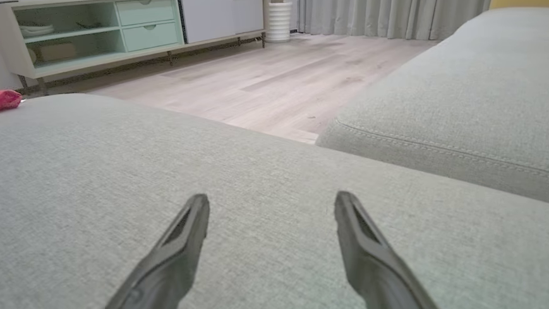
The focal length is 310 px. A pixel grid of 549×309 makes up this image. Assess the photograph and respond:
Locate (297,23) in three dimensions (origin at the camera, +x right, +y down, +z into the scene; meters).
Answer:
(0.275, -1.554, 3.821)

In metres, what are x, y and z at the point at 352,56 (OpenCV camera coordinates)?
(0.597, -0.751, 2.473)

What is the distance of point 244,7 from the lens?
8.624ft

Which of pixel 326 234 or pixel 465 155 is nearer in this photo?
pixel 326 234

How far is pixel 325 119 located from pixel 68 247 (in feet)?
4.089

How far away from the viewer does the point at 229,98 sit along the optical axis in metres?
1.635

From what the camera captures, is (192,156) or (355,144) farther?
(355,144)

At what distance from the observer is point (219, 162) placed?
0.227 m

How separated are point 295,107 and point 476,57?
93.8cm

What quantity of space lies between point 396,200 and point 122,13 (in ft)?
7.016

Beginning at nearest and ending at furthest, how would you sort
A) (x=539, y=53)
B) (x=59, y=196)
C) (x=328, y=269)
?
(x=328, y=269)
(x=59, y=196)
(x=539, y=53)

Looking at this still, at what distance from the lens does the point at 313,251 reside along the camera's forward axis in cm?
14.0

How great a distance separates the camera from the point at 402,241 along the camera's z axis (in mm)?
148

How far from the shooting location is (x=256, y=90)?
1743mm

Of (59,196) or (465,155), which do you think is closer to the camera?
(59,196)

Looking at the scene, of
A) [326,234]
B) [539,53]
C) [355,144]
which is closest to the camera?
[326,234]

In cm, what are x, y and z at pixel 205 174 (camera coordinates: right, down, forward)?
(-4.7, 1.4, 20.9)

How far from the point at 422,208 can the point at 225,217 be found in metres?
0.110

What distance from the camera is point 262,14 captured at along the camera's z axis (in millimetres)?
2846

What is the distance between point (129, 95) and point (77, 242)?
5.932ft

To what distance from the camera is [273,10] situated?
3.048 m

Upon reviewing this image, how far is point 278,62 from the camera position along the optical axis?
7.892 feet

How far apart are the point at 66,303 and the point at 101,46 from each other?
7.533ft
